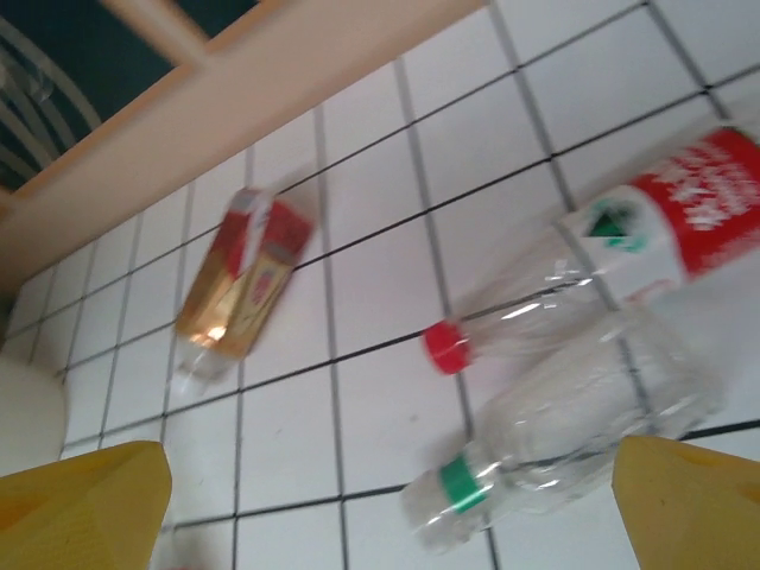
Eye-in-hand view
The red label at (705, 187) sits, compared with the red cap at (447, 344), to the right in the photo.
Vertical direction in the photo, the red label to the red cap at (447, 344): down.
